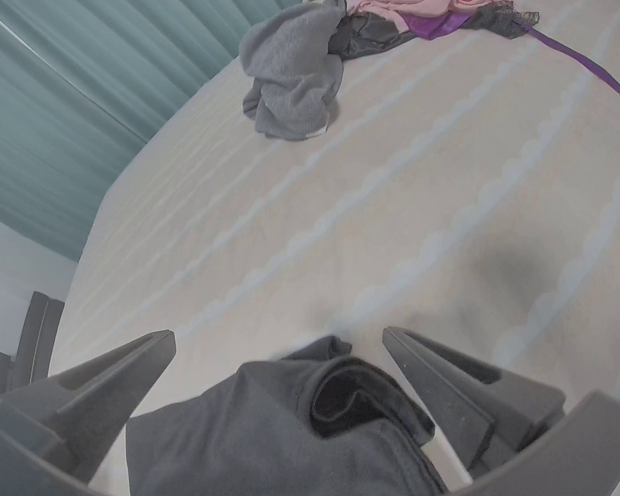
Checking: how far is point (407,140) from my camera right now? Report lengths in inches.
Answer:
7.4
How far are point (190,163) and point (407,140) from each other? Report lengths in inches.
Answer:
16.5
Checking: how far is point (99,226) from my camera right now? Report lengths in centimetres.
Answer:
73.9
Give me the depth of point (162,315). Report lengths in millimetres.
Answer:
252
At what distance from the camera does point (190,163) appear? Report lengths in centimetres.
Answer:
41.9
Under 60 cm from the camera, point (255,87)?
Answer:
Yep
